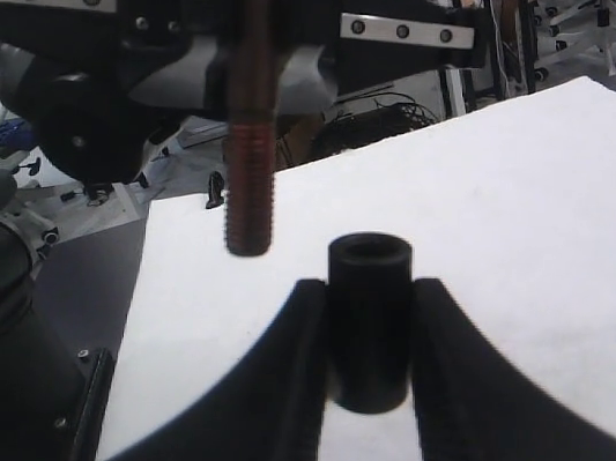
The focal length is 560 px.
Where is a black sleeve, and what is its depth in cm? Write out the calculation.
Position in the image: (370, 317)
Edges: (369, 232), (369, 414)
Span in pixels = 414 - 232 = 182 px
Real span ≈ 3.5 cm
Distance = focal length * real span / span in pixels = 560 * 3.5 / 182 = 10.8 cm
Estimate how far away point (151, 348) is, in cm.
48.8
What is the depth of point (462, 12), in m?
0.18
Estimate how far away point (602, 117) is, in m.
0.66
